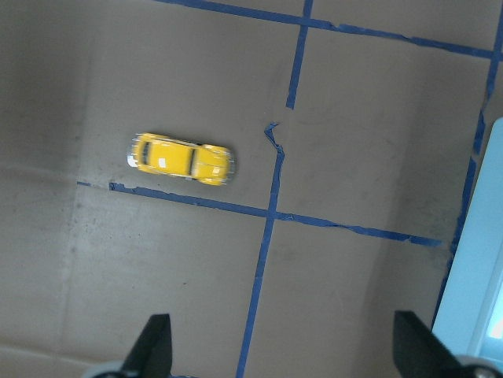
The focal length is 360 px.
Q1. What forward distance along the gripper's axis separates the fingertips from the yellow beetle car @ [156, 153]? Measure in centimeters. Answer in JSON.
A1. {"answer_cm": 29.1}

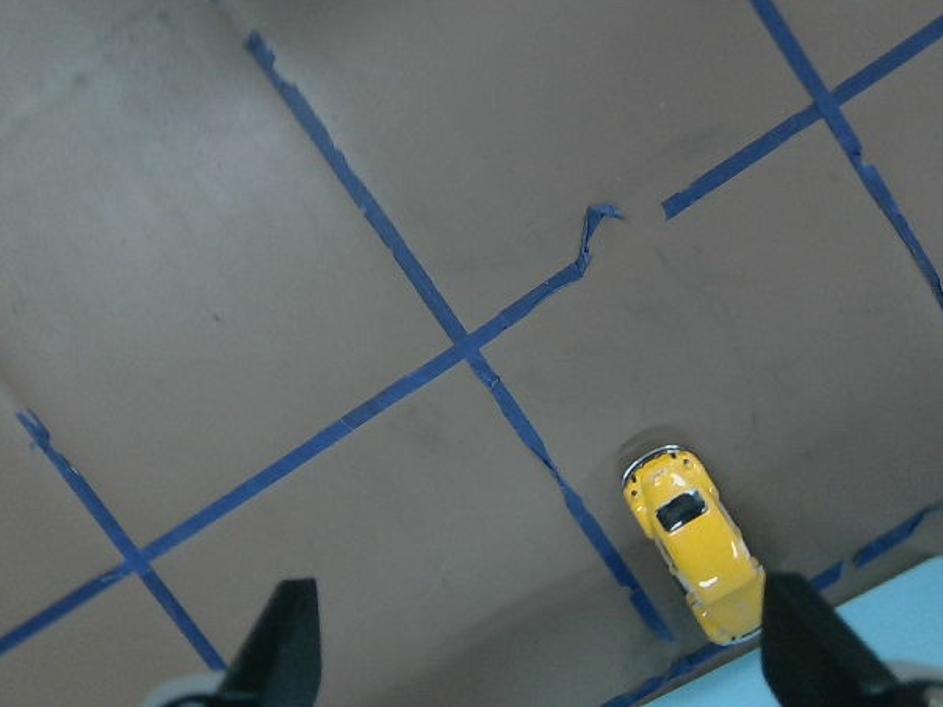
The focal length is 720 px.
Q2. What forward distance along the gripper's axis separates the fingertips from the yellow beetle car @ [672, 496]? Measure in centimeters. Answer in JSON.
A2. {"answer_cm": 23.6}

